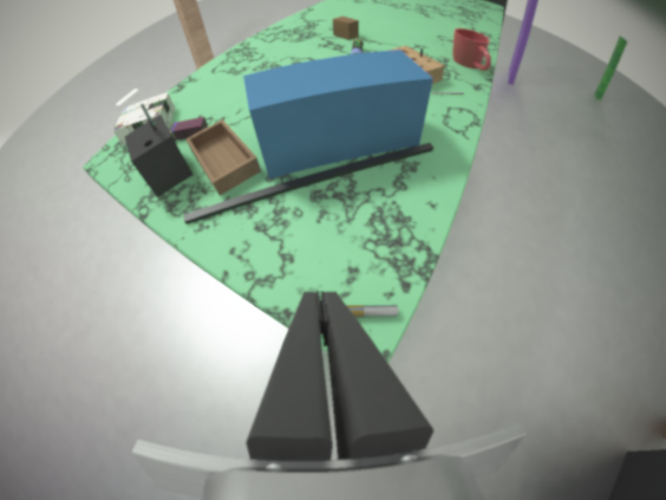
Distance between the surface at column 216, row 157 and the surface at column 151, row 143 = 8.5 cm
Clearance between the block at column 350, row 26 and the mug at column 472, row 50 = 19.4 cm
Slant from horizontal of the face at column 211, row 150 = 0°
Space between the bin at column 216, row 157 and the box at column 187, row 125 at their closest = 2.0 cm
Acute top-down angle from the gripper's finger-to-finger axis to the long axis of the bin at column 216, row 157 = 56°
